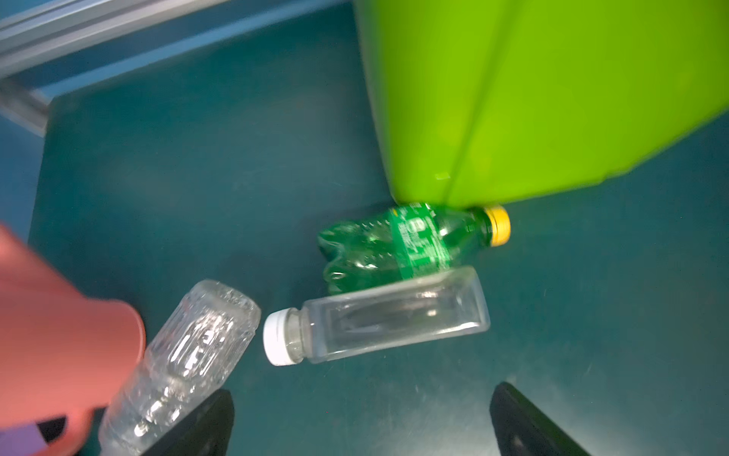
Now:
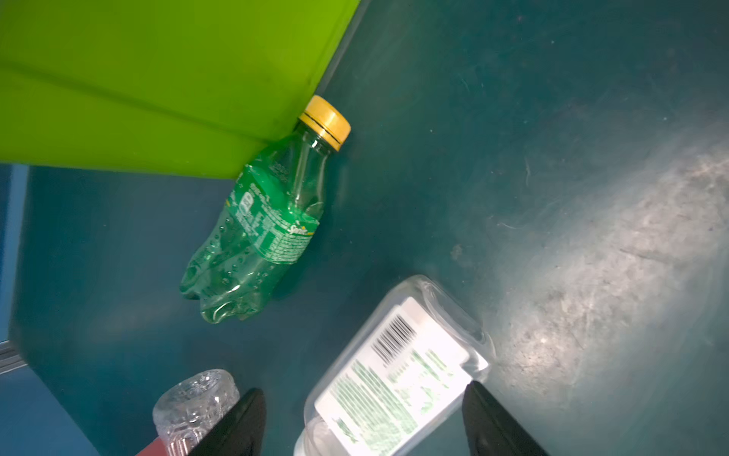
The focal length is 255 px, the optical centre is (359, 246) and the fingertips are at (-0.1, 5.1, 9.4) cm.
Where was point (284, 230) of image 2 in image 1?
[438, 265]
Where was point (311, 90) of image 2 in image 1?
[498, 199]
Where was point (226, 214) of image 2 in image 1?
[388, 218]
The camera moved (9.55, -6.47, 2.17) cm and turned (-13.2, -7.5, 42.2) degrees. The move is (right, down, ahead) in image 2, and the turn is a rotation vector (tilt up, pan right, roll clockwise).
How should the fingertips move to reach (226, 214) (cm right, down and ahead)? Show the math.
In image 1: (388, 218)
Lens distortion: small
Without the rotation = (388, 218) rotated by (13.2, 7.5, -42.2) degrees = (372, 134)
Shift in x = 372 - 226 = 146 px
Pixels from centre = 372 - 359 = 13 px
Depth = (focal length × move right - pixels from centre × move ahead) / shift = (255 × 9.55 - 13 × 2.17) / 146 = (2435.25 - 28.21) / 146 = 2407.04 / 146 = 16.5 cm
Right of the camera = (x - centre x) × depth / focal length = (226 - 359) × 16.5 / 255 = -8.6 cm
Down from the camera = (y - centre y) × depth / focal length = (214 - 246) × 16.5 / 255 = -2.1 cm
Offset = (right, down, depth) - fingertips = (-8.6, -2.1, 16.5) - (-0.1, 5.1, 9.4) = (-8.5, -7.2, 7.1) cm
Is that point where the fingertips would close? no
